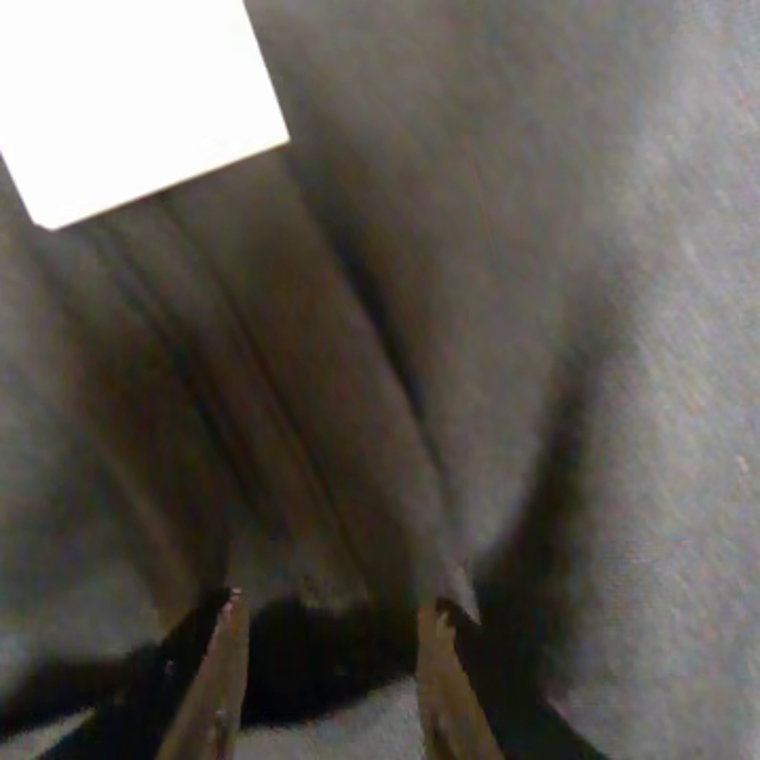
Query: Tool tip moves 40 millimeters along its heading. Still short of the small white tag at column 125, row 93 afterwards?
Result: No.
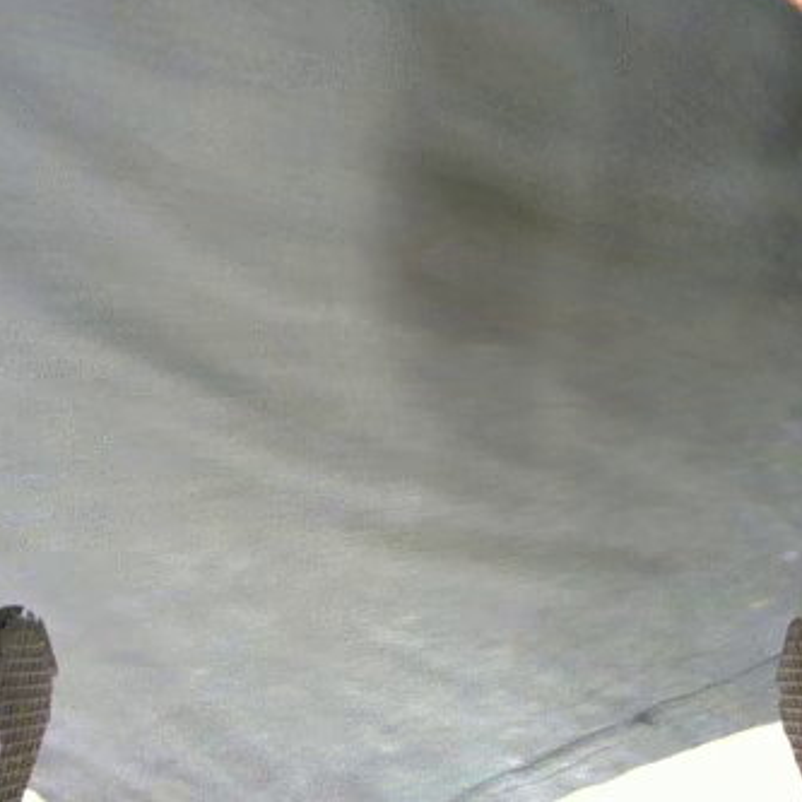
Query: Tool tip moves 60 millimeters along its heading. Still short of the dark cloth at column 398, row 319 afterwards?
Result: Yes.
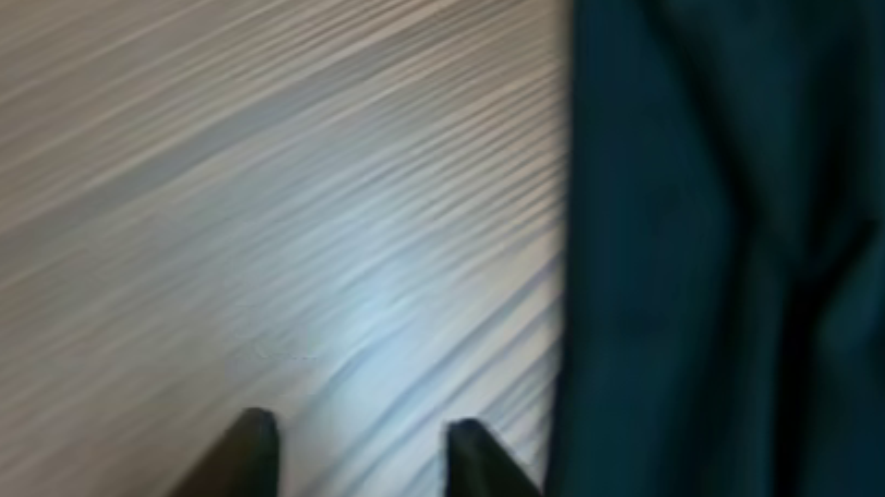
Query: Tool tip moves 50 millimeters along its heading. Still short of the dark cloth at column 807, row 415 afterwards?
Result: Yes.
